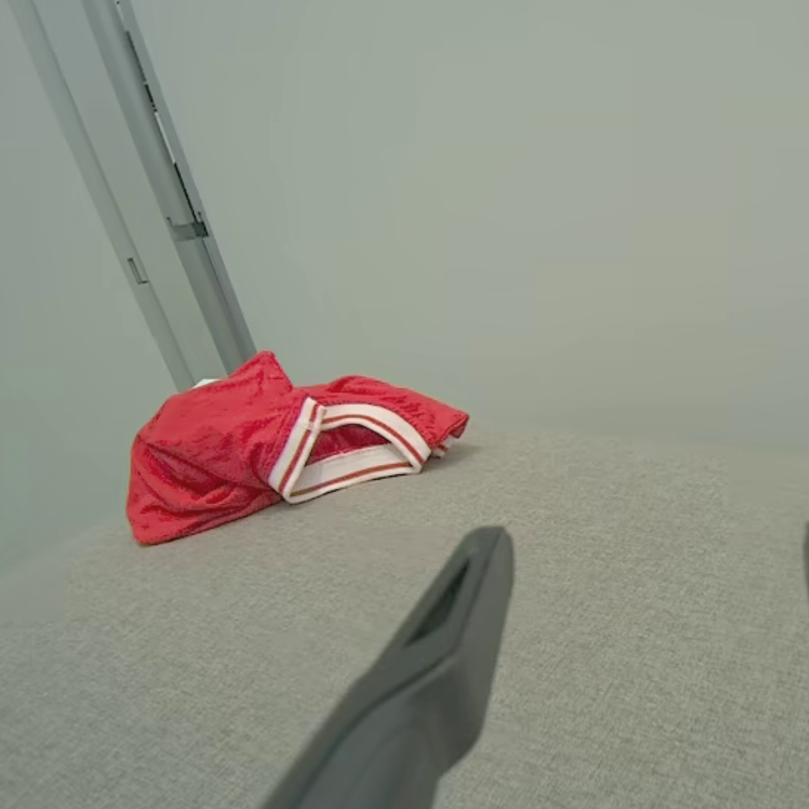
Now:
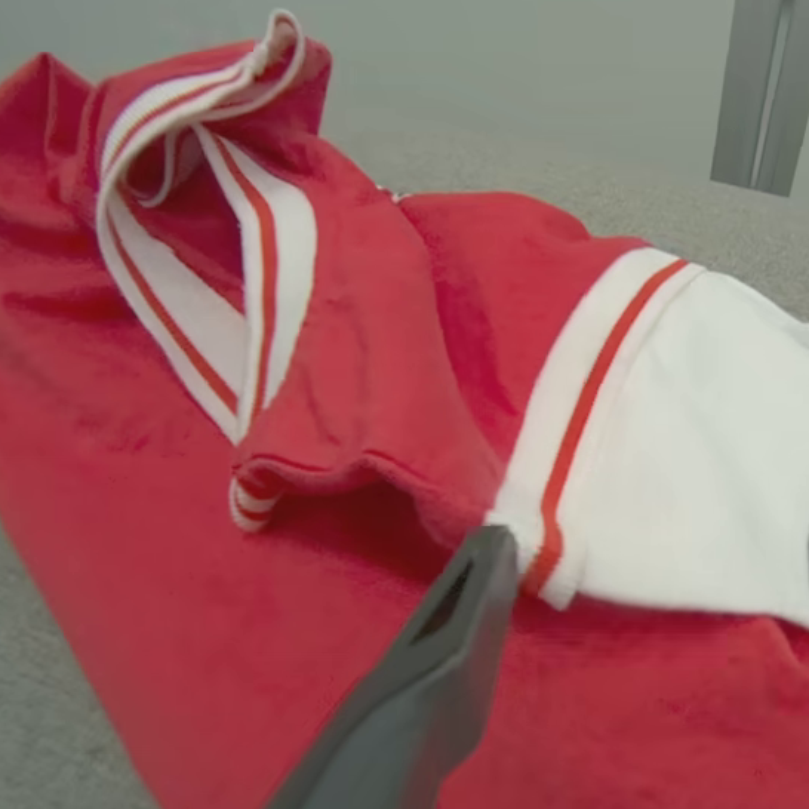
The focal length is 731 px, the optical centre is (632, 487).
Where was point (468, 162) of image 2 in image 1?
[725, 491]
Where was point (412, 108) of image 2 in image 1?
[632, 408]
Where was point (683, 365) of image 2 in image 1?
out of view
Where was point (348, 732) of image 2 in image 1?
on the gripper
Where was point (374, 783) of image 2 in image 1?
on the gripper
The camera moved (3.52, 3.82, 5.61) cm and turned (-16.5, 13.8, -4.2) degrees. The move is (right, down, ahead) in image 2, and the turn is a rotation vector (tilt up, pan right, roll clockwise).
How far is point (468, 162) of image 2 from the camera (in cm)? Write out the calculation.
Same point in image 1: (725, 491)
Lens distortion: small
Corrected for the turn = (725, 491) rotated by (16.5, -13.8, 4.2) degrees = (555, 275)
Parallax in y = 275 - 162 = 113 px
Pixels from centre = 275 - 487 = -212 px
Depth = (focal length * move down - pixels from centre * move ahead) / parallax = (731 * 3.82 - (-212) * 5.61) / 113 = (2792.42 - (-1189.32)) / 113 = 3981.74 / 113 = 35.2 cm
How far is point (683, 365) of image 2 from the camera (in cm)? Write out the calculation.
Same point in image 1: out of view, so can't triangulate
Depth by eye: about 17.9 cm
